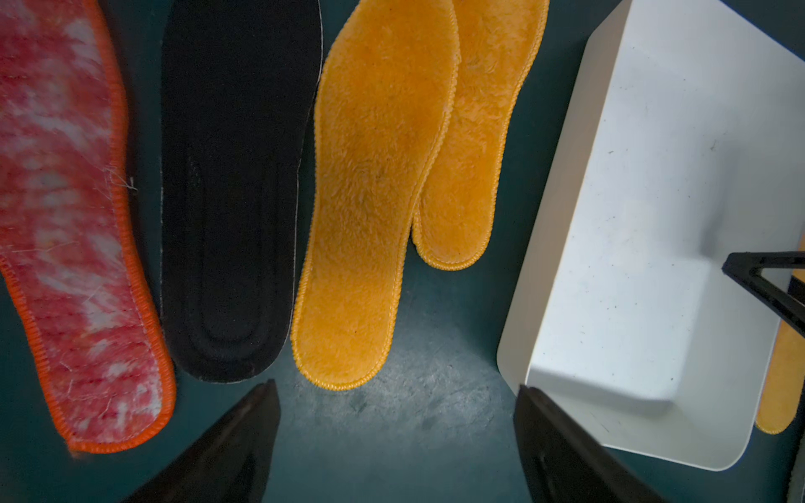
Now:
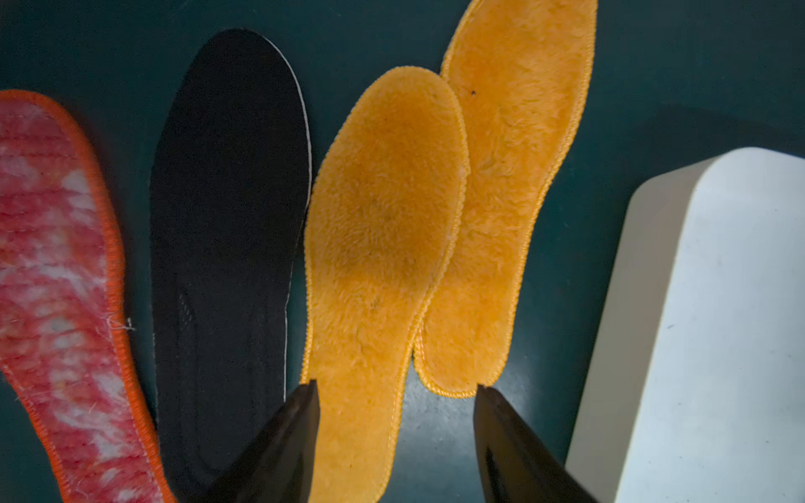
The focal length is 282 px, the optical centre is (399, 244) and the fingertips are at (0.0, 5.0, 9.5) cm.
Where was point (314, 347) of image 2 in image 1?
[322, 214]
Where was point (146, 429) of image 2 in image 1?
[144, 297]
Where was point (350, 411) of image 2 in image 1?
[355, 277]
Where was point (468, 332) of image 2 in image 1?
[459, 207]
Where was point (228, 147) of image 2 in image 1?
[244, 15]
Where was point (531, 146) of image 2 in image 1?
[507, 51]
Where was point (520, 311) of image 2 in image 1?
[499, 190]
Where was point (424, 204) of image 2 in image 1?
[424, 83]
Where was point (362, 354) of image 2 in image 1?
[367, 221]
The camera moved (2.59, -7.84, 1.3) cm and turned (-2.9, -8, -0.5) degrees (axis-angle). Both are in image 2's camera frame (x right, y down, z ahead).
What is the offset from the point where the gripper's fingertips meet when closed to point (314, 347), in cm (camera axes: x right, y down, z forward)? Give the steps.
Match in image 1: (322, 214)
Lens distortion: small
Without the rotation = (322, 214) rotated by (2.9, 8, 0.5) degrees = (363, 200)
Shift in y = 200 − 347 = -147 px
Pixels from centre = 200 − 244 = -44 px
Depth = (focal length × move down − pixels from centre × move ahead) ÷ shift = (282 × (-7.84) − (-44) × 1.3) ÷ (-147) = (-2210.88 − (-57.2)) ÷ (-147) = -2153.68 ÷ (-147) = 14.7 cm
Right of the camera ≈ -4.4 cm
Down from the camera ≈ 5.0 cm
Offset = (right, down, depth) − fingertips = (-4.4, 5.0, 14.7) − (0.0, 5.0, 9.5) = (-4.4, 0.0, 5.2) cm
Is that point where the fingertips would close? no
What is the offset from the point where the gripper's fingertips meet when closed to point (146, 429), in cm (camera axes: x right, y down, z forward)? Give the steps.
Match in image 1: (144, 297)
Lens distortion: small
Without the rotation = (144, 297) rotated by (2.9, 8, 0.5) degrees = (209, 276)
Shift in y = 276 − 429 = -153 px
Pixels from centre = 276 − 244 = 32 px
Depth = (focal length × move down − pixels from centre × move ahead) ÷ shift = (282 × (-7.84) − 32 × 1.3) ÷ (-153) = (-2210.88 − 41.6) ÷ (-153) = -2252.48 ÷ (-153) = 14.7 cm
Right of the camera ≈ -13.2 cm
Down from the camera ≈ 9.1 cm
Offset = (right, down, depth) − fingertips = (-13.2, 9.1, 14.7) − (0.0, 5.0, 9.5) = (-13.2, 4.1, 5.2) cm
Is that point where the fingertips would close? no
